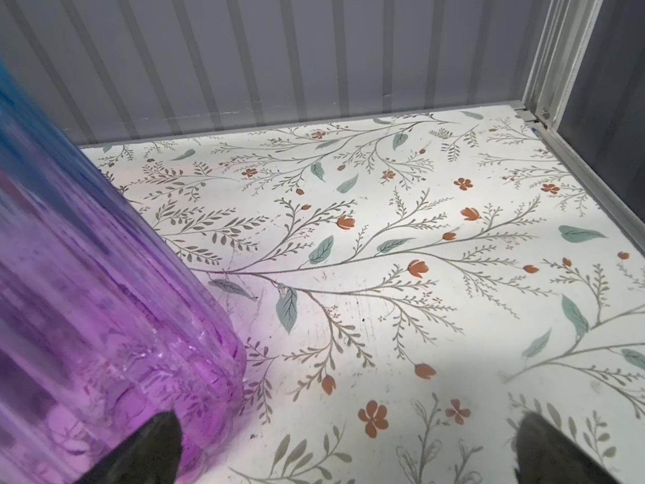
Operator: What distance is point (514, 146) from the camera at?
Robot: Its depth is about 13.5 in.
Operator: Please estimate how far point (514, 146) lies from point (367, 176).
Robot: Straight line: 6.2 in.
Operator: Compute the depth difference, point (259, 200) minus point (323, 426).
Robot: Looks like 5.5 in.
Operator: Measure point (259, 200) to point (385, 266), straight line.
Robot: The distance is about 5.5 in.
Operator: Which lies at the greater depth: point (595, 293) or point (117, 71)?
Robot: Point (117, 71) is more distant.
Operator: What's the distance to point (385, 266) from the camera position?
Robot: Point (385, 266) sits about 10.2 in away.
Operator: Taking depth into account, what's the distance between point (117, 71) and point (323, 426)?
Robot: Around 17.3 in.
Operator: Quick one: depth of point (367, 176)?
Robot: Depth: 13.2 in.
